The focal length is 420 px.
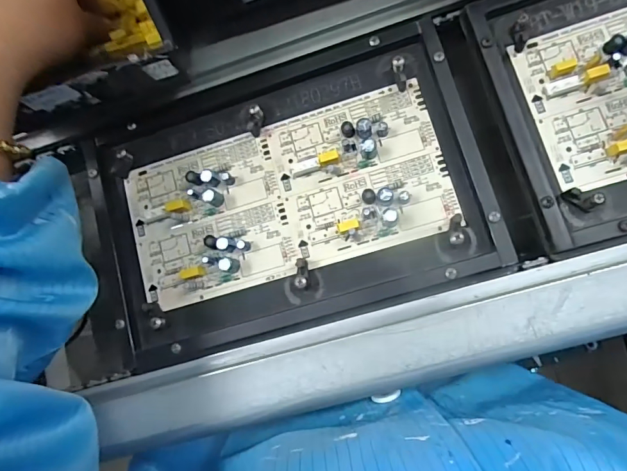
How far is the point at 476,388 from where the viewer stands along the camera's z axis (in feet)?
0.902

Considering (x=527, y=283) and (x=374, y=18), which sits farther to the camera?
(x=374, y=18)

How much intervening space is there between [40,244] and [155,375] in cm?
11.0

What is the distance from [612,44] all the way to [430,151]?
0.125 metres

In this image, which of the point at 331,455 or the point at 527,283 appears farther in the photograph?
the point at 527,283

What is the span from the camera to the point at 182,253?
0.951 feet

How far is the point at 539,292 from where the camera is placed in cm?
24.1

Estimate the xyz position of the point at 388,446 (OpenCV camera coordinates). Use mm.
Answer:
(33, 94, 186)

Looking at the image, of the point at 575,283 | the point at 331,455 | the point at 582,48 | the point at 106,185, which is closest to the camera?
the point at 331,455

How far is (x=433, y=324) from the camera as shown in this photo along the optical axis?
24.7 centimetres

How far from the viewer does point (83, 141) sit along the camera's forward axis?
307 millimetres

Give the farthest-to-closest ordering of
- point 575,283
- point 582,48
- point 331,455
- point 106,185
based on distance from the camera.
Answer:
point 106,185 > point 582,48 > point 575,283 > point 331,455

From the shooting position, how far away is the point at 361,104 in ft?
0.934

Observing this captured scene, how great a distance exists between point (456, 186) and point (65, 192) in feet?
0.780

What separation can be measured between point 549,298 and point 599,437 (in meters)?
0.084

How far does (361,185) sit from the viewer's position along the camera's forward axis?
0.277 m

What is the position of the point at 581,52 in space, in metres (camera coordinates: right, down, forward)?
(0.172, -0.117, 0.266)

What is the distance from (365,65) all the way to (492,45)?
0.081m

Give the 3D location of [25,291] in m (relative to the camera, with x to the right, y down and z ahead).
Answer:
(-0.152, 0.030, 0.220)

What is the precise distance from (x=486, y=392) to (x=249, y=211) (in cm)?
19.7

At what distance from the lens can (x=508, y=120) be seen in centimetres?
25.8

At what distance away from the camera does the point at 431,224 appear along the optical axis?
266 millimetres

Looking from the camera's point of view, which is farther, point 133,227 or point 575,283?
point 133,227
